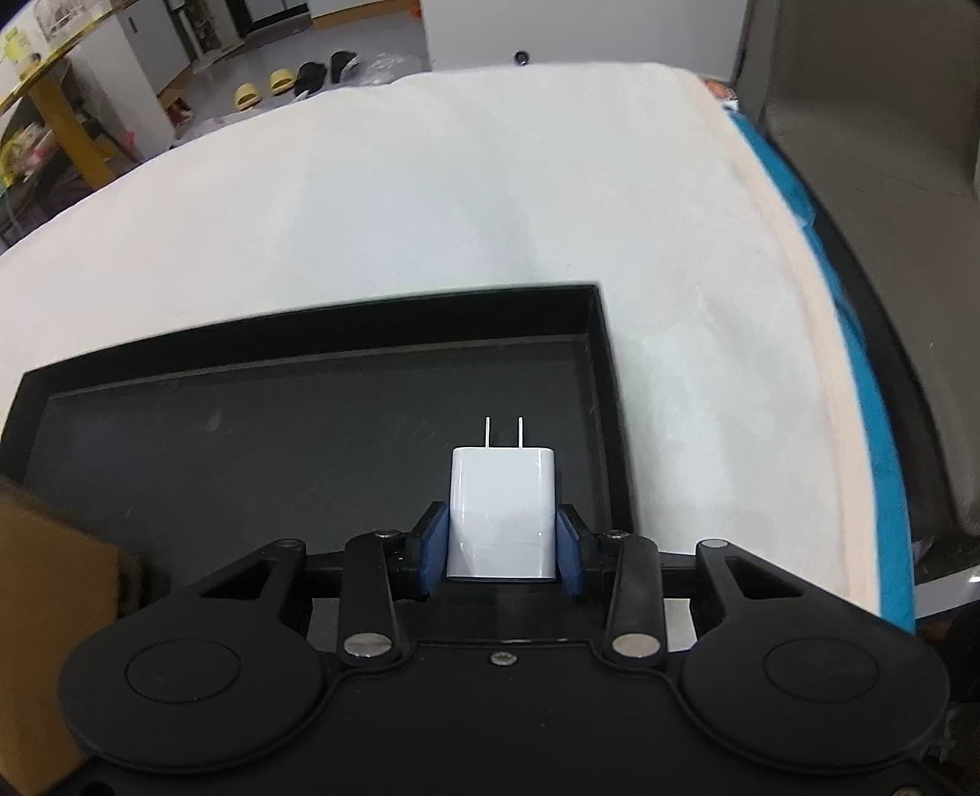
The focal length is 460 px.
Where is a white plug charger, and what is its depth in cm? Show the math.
Pixel: (501, 490)
Edge pixels: (500, 578), (503, 447)
Size in the image = √((503 − 500)² + (578 − 447)²) = 131 px
Real size ≈ 3.8 cm
Depth = focal length × real size ÷ size in the image = 460 × 3.8 ÷ 131 = 13.3 cm
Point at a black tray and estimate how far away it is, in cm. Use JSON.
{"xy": [195, 446], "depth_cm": 19.0}
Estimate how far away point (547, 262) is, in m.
0.22
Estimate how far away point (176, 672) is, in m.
0.04
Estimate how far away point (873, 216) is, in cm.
27.1
